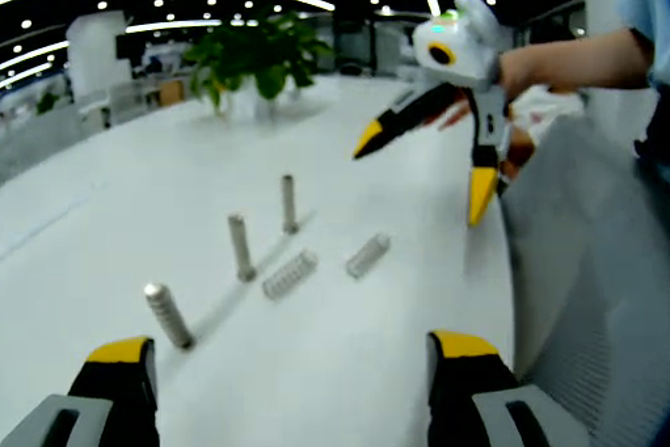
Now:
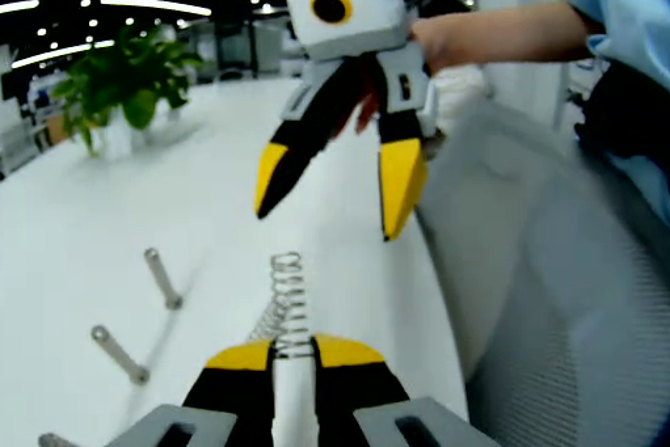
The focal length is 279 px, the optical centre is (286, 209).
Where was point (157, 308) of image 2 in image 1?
[273, 231]
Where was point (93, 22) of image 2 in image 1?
[212, 1]
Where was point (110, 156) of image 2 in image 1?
[234, 118]
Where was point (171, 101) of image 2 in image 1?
[297, 81]
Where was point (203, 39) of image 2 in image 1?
[322, 33]
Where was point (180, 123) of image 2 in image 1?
[302, 103]
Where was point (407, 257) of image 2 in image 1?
[483, 239]
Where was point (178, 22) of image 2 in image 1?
[299, 13]
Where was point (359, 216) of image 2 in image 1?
[454, 200]
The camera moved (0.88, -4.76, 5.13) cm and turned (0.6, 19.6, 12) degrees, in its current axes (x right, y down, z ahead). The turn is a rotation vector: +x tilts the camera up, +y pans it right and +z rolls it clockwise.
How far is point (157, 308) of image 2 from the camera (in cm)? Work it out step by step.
Same point in image 1: (273, 231)
Lens distortion: too large to triangulate
Estimated depth ≈ 20.9 cm
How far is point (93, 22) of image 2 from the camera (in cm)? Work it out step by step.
Same point in image 1: (212, 1)
Lens distortion: too large to triangulate
Estimated depth ≈ 353.9 cm
